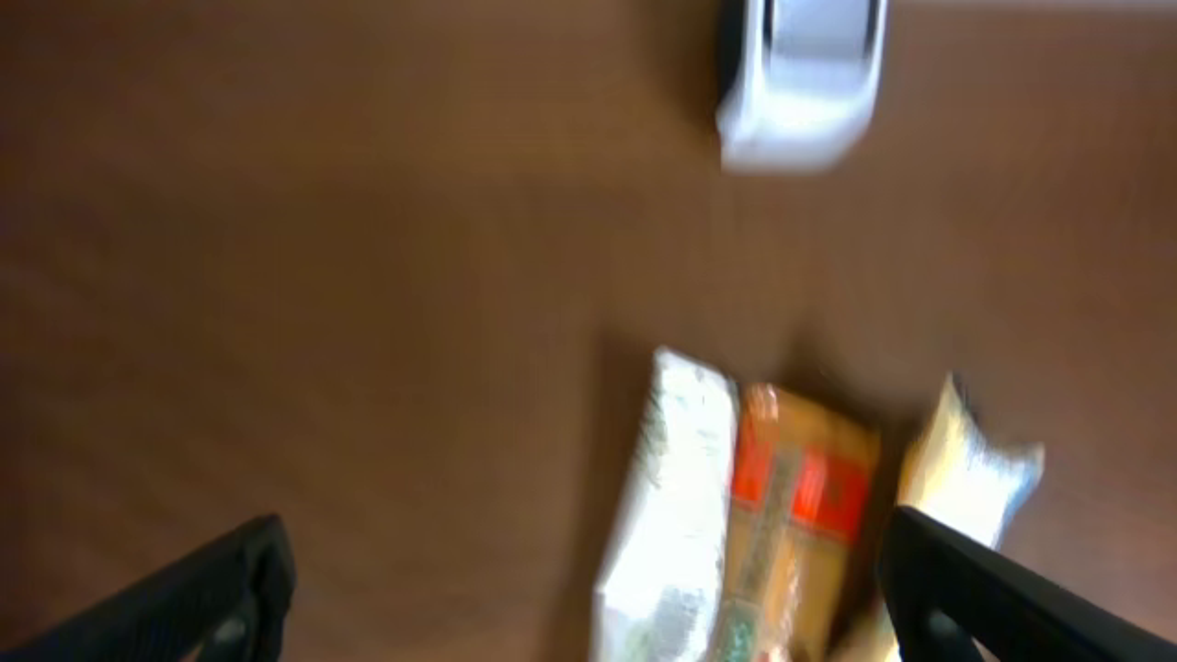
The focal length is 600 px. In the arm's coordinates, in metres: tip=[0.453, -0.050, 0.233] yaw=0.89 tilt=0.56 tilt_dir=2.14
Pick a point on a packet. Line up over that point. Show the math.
Packet: at (659, 580)
Going straight down, the gripper lands at: (505, 426)
Offset right in the picture ≈ 0.079 m
Offset up in the picture ≈ -0.078 m
Picture right, in the arm's axes = (cos(yaw), sin(yaw)) = (cos(0.89), sin(0.89)) = (0.629, 0.777)
Picture up, in the arm's axes = (-sin(yaw), cos(yaw)) = (-0.777, 0.629)
Move = offset right × picture right + offset up × picture up = 0.079 × (0.629, 0.777) + (-0.078) × (-0.777, 0.629) = (0.110, 0.012) m
New position = tip + move = (0.453, -0.050) + (0.110, 0.012) = (0.563, -0.038) m
Distance to move = √(0.110² + 0.012²) = 0.111 m
Lined up already (within 0.02 m)? 0.111 ≥ 0.02, so no
